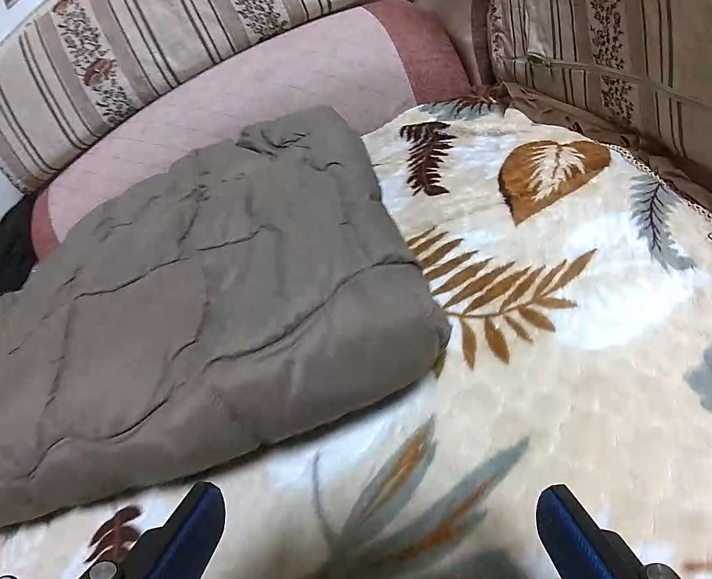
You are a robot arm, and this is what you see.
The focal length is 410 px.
Checking: how far is point (x=82, y=153) from my camera right now? I need it in centimetres. It's roughly 58.1cm from the lens.
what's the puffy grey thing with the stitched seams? it looks like a folded quilt or some other padded fabric item.
Say the depth of the folded grey garment located at (x=203, y=313). I need it in centimetres. Depth: 19.6cm.
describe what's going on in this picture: a folded, padded grey fabric item is lying on a cream cover printed with brown and grey leaves. behind it are pink and striped, floral-patterned cushions or upholstery. two dark gripper tips with blue on them poke in at the bottom.
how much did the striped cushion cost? can't tell from the photo.
